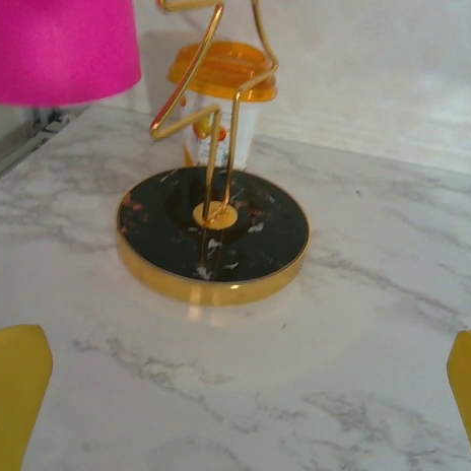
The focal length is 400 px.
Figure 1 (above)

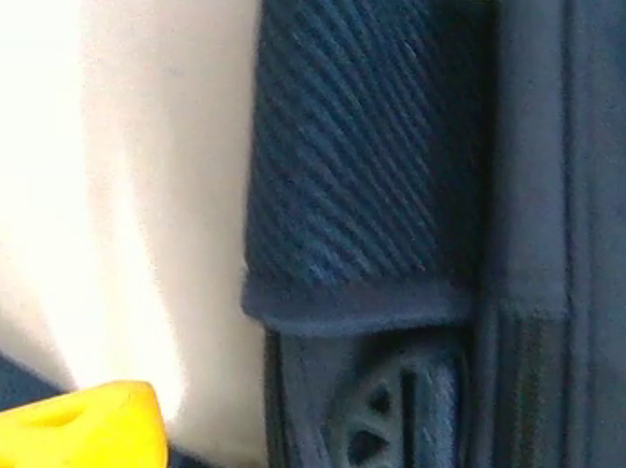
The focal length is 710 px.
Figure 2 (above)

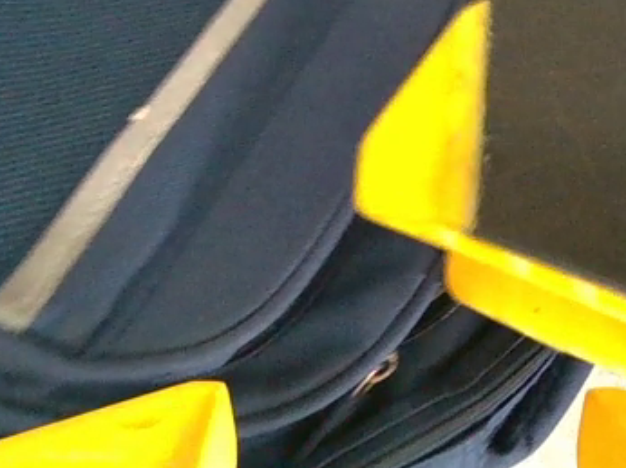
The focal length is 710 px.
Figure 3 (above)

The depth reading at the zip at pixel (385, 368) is 20.0 cm.
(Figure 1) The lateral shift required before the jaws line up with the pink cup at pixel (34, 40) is 8.2 cm to the left.
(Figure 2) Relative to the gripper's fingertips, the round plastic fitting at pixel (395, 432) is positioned 0.2 cm to the left, 2.9 cm down and 2.5 cm forward.
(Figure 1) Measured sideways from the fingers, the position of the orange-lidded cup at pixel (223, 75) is 2.4 cm to the left.
